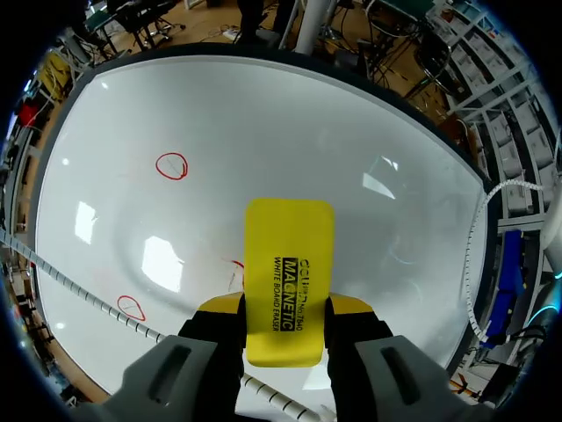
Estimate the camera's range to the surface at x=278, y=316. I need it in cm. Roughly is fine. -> Approximately 9 cm.
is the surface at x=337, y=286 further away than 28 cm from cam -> No.
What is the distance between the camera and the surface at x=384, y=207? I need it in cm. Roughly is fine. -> Approximately 17 cm.
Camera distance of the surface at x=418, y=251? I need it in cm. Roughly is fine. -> Approximately 17 cm.
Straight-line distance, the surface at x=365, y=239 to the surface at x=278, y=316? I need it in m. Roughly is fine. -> Approximately 0.11 m.
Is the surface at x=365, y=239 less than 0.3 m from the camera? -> Yes.
